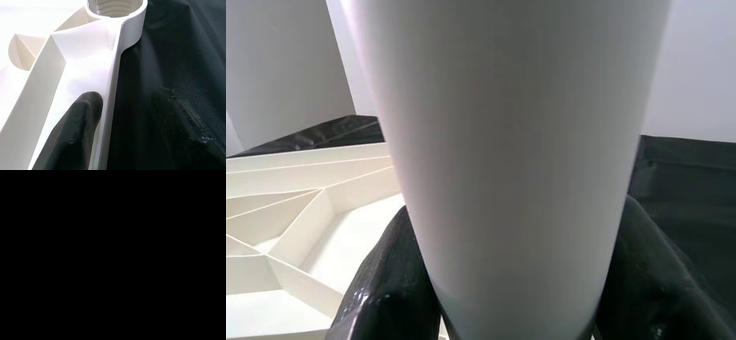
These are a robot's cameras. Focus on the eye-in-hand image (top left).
Along the camera's viewing axis, the corner socket located at (116, 6) is 6.6in out.
Taking depth into account, the corner socket located at (116, 6) and the point at (21, 121) are 5.9in apart.
The point at (52, 111) is at a depth of 5.0in.
